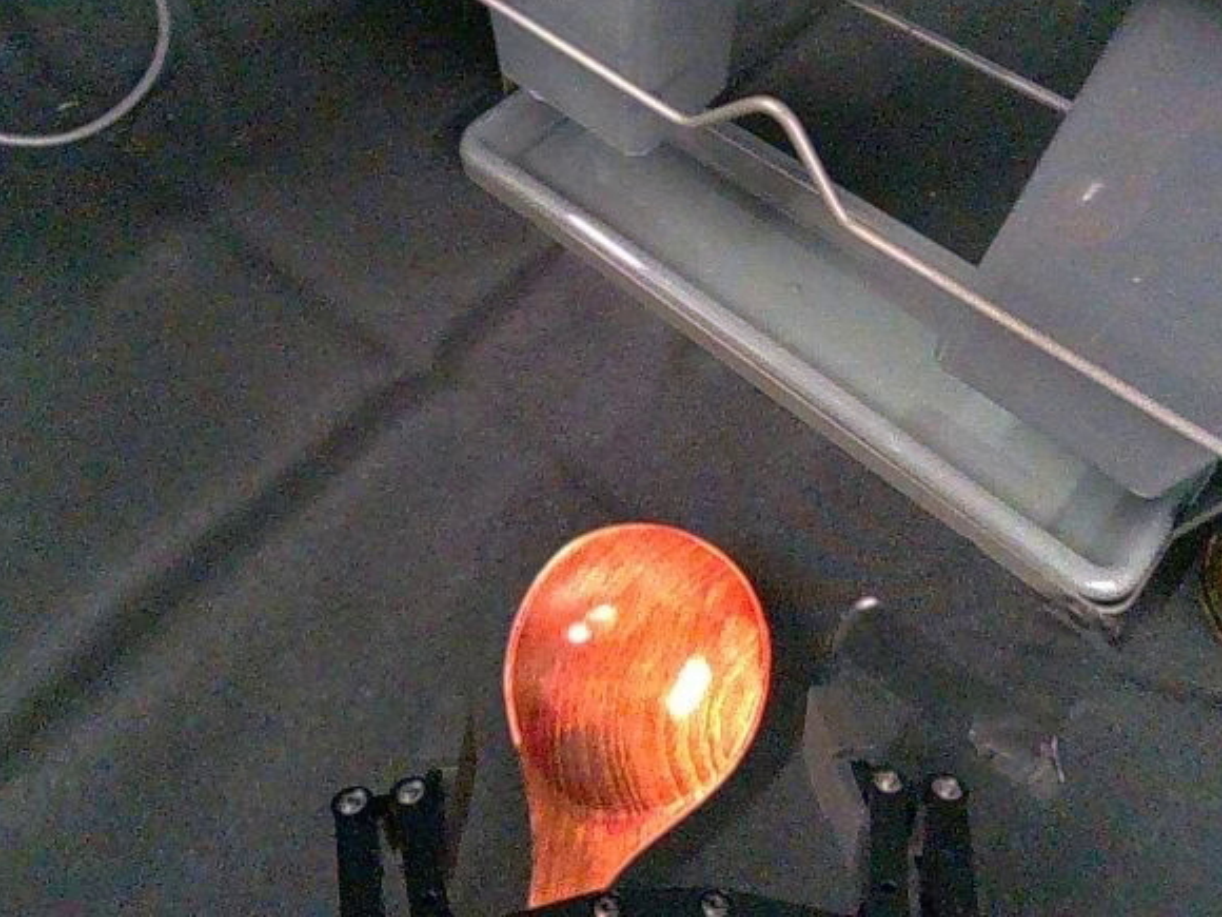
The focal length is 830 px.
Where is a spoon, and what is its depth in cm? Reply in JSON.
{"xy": [639, 654], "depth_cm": 19.3}
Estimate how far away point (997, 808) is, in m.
0.197
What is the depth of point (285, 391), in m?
0.255
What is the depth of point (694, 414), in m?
0.246
